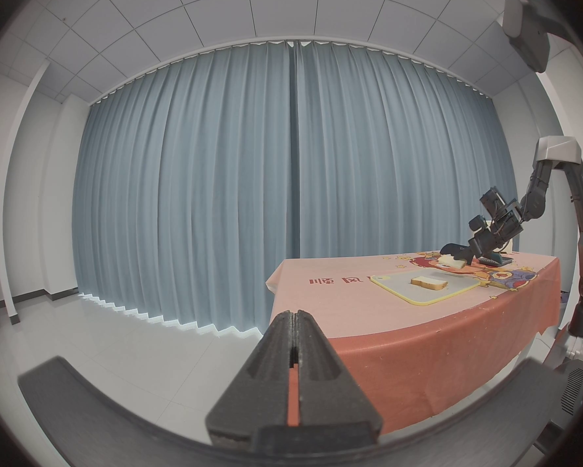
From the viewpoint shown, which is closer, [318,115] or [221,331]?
[318,115]

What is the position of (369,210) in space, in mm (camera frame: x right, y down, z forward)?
(605, -180, 1250)

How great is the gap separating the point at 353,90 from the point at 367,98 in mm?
149

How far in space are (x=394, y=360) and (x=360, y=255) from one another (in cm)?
116.4

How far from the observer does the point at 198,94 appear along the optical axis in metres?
1.200

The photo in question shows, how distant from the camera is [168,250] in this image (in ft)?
4.191

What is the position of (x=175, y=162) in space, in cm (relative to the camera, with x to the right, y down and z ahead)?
(-100.1, -60.9, 122.7)

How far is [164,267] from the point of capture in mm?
1286

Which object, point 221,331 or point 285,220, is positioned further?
point 221,331

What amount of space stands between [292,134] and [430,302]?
1.344m

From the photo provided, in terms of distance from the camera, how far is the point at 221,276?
4.287 feet

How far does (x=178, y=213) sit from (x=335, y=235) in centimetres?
129.3

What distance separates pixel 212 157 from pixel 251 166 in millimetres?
344

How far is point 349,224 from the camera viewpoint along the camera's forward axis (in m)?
1.259

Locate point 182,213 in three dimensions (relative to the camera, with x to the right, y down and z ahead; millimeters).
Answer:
(-905, -166, 1262)

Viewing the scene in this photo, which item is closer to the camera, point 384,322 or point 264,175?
point 384,322

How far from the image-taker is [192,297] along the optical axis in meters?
1.317

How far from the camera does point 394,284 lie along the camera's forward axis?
1.235 ft

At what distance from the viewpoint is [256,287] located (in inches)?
50.19

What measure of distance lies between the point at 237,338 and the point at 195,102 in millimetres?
2157

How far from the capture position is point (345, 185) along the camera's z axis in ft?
4.093
